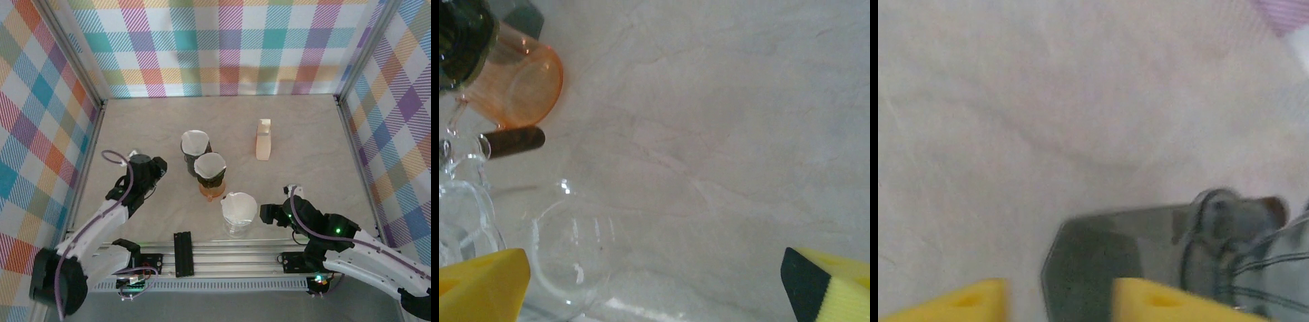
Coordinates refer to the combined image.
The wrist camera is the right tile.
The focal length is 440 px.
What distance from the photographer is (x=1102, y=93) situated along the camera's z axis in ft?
1.044

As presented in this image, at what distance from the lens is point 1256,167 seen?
18.16 inches

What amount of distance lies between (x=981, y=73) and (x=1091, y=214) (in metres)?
0.114

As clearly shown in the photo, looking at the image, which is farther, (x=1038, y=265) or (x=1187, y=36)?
(x=1187, y=36)

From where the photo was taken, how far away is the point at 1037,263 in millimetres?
254

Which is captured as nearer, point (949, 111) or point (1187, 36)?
point (949, 111)

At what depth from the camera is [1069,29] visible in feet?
1.004

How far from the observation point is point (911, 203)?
0.681 feet

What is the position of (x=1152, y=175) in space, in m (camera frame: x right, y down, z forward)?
(0.045, 0.011, 0.341)

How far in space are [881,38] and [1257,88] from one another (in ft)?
1.343

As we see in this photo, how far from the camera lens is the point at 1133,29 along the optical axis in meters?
0.359

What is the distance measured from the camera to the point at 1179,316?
75 millimetres

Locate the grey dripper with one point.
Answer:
(1133,274)

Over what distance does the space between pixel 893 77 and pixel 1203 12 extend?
1.104 feet

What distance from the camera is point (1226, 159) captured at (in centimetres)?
42.4

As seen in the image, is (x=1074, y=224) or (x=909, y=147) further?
(x=1074, y=224)

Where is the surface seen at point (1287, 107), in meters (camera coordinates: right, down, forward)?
(0.235, -0.067, 0.546)
